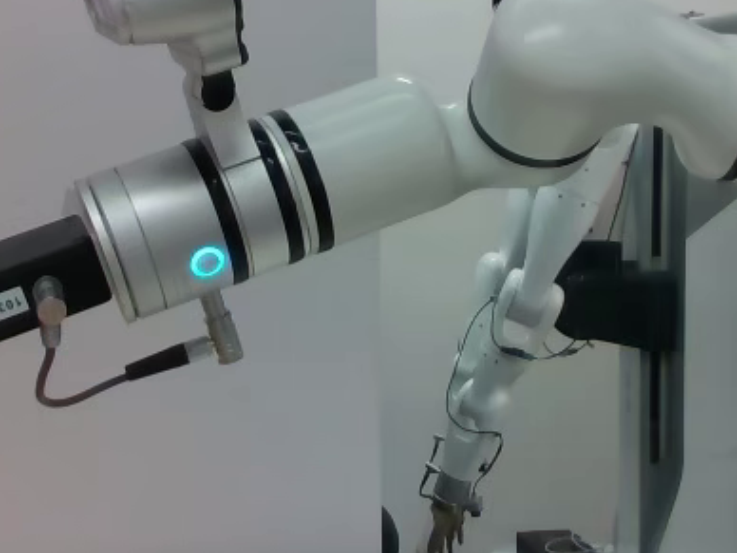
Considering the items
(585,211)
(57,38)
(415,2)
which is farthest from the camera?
(415,2)

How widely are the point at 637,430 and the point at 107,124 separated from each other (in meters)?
1.487

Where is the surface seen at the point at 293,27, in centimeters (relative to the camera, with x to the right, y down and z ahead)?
(-5.1, -16.9, 78.3)

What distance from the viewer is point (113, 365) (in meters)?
0.798

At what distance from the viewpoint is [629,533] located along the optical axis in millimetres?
2120

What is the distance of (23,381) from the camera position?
2.622 ft

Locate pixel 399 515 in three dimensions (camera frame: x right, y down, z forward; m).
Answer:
(0.072, 0.552, 2.674)

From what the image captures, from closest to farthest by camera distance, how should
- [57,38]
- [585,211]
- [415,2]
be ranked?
[57,38], [585,211], [415,2]

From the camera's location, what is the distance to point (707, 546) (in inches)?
79.93

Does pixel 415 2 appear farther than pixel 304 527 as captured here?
Yes

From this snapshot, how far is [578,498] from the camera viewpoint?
2706 mm

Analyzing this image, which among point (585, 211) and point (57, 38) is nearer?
point (57, 38)

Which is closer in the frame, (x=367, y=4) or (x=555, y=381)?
(x=367, y=4)

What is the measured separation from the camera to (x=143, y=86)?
78.5 centimetres

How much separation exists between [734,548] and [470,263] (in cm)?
86.4

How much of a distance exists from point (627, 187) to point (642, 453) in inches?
18.54

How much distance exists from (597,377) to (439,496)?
816 mm

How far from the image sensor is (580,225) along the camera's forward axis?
185.3cm

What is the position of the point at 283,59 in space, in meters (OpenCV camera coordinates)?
(-0.057, -0.148, 0.784)

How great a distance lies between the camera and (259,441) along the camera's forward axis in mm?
802

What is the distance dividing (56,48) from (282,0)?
0.157 metres

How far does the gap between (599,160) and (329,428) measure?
3.758 ft

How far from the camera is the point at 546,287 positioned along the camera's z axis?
187.6 centimetres
